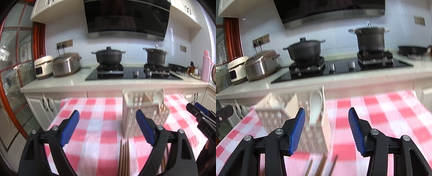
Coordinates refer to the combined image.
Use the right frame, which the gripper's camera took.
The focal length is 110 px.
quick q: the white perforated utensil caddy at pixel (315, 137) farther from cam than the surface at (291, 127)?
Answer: Yes
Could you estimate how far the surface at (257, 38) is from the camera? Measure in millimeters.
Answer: 999 millimeters
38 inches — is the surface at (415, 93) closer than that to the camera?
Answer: Yes
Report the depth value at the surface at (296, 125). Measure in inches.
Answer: 3.4 inches
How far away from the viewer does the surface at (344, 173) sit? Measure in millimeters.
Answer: 178 millimeters
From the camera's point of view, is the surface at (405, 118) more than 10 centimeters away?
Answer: Yes
